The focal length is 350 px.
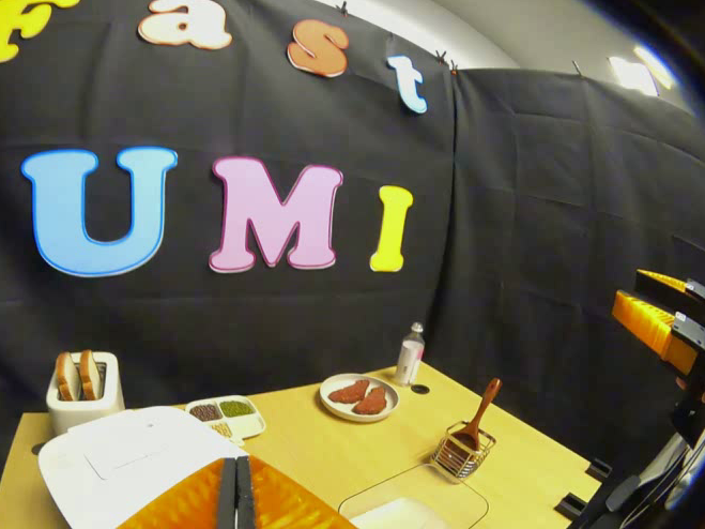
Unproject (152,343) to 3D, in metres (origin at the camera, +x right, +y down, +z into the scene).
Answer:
(-0.440, 0.198, 0.647)

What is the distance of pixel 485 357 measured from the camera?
49.96 inches

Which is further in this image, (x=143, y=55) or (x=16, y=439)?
(x=143, y=55)

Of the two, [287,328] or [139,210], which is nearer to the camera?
[139,210]

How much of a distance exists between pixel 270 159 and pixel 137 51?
0.441 meters

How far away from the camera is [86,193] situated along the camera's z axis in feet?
1.675

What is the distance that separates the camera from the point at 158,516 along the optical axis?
6.5 cm

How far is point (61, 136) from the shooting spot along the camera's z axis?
453mm

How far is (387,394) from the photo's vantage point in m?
0.863

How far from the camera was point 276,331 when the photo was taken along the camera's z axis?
34.17 inches

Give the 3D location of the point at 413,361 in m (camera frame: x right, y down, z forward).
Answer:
(0.188, 0.300, 0.939)

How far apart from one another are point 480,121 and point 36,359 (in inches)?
67.80

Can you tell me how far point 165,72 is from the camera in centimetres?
57.2

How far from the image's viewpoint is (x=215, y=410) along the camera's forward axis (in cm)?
64.1

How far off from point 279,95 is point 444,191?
747 mm

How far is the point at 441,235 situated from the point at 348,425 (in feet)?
2.857

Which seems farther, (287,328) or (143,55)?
(287,328)
